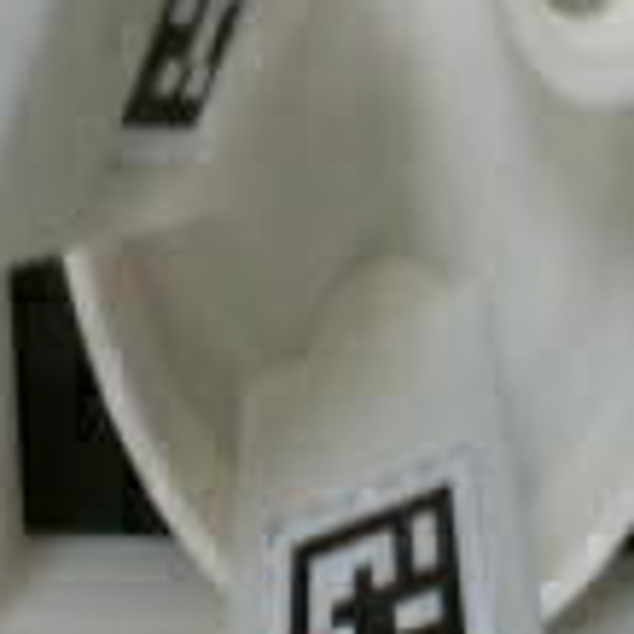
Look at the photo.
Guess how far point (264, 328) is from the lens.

~6.3in.

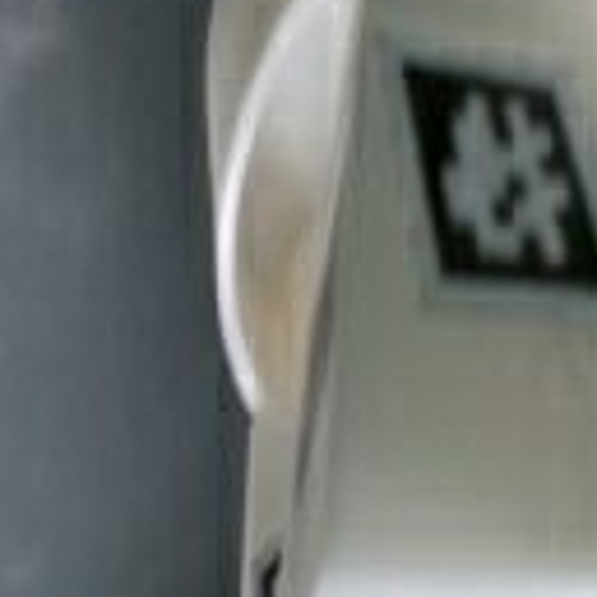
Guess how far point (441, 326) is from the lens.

~2.7in.

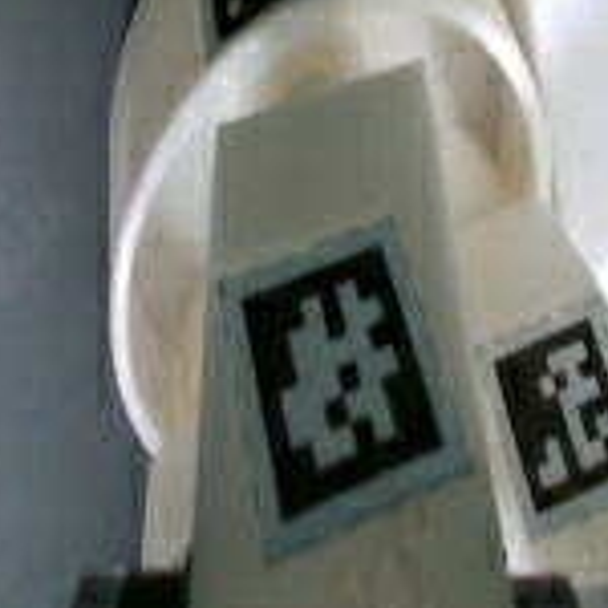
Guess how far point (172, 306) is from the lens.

~6.4in.

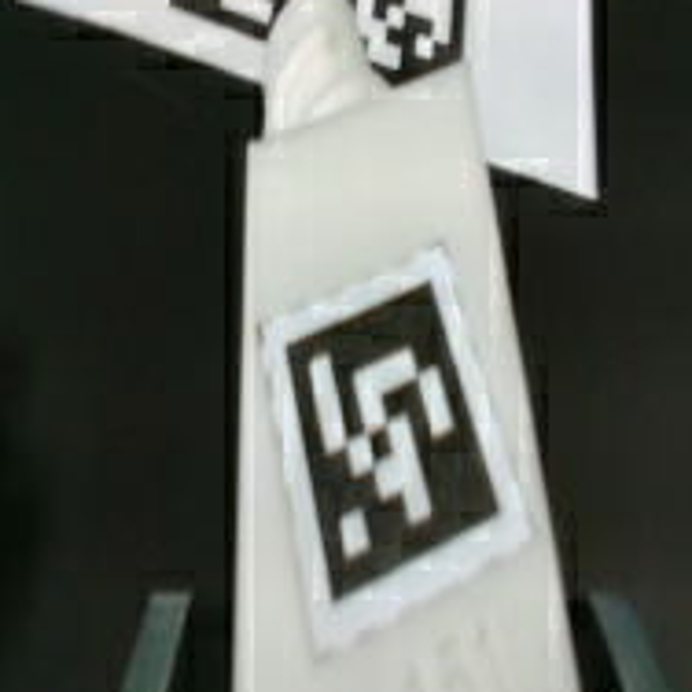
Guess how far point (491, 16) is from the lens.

~9.2in.

